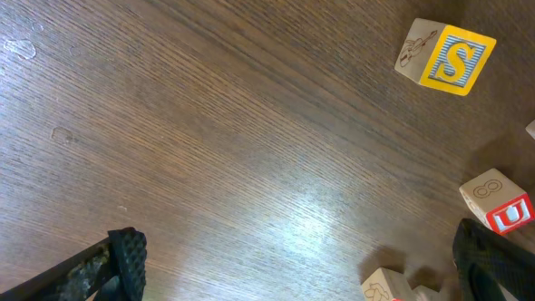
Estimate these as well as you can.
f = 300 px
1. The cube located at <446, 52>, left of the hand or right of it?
right
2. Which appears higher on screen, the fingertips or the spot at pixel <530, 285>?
the fingertips
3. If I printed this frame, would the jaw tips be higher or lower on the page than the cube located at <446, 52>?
lower
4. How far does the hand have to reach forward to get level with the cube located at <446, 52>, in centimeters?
approx. 7.6 cm
